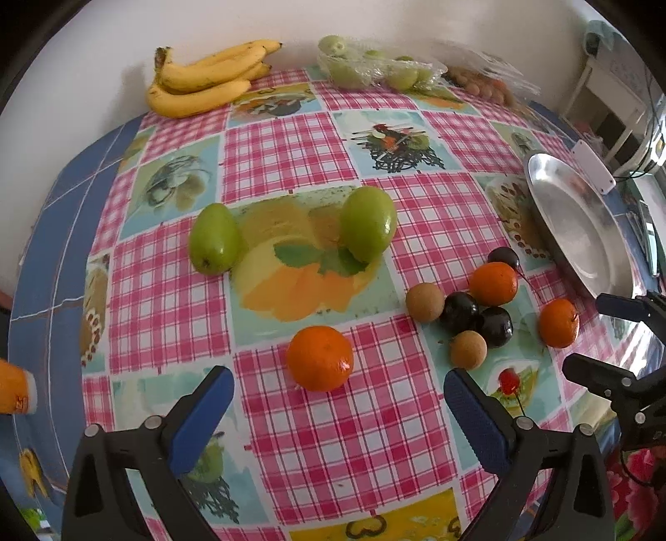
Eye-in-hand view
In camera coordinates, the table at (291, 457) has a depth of 0.13 meters.
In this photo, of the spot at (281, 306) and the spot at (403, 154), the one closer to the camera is the spot at (281, 306).
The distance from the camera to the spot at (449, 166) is 0.23 meters.
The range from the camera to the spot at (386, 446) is 0.14 meters.
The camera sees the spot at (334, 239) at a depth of 0.19 meters.
